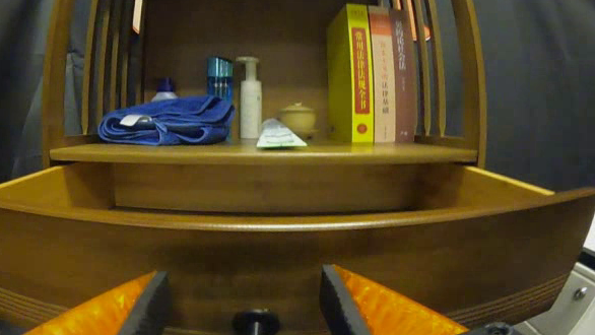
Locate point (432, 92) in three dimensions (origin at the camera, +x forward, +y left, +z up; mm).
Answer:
(553, -247, 148)

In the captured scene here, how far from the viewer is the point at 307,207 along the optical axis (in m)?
0.509

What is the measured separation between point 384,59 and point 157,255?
0.518 m

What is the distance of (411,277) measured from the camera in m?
0.173

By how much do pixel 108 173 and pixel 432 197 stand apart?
485 millimetres

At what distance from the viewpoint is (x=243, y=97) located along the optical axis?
2.125 feet

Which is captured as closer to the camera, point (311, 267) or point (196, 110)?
point (311, 267)

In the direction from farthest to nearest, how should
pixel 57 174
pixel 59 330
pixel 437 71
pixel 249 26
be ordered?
pixel 249 26, pixel 437 71, pixel 57 174, pixel 59 330

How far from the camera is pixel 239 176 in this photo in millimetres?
485

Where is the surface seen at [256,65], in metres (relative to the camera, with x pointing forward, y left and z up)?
(0.648, 0.080, 0.239)

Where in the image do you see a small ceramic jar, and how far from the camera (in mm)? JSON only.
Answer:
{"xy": [299, 119], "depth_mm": 630}

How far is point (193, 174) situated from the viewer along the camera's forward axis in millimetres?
478

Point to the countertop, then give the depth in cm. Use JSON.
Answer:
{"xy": [238, 152], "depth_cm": 37.7}

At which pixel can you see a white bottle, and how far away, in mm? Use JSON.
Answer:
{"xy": [250, 98], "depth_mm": 646}

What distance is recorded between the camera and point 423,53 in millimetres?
522

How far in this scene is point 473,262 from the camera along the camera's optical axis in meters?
0.178

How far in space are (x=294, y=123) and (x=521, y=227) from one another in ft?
1.639

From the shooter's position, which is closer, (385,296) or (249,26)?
(385,296)

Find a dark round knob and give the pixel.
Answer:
(255, 324)

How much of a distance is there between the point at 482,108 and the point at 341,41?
302 millimetres

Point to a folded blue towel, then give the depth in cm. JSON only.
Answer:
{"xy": [169, 121], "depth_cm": 43.6}

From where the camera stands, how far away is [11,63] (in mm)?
617
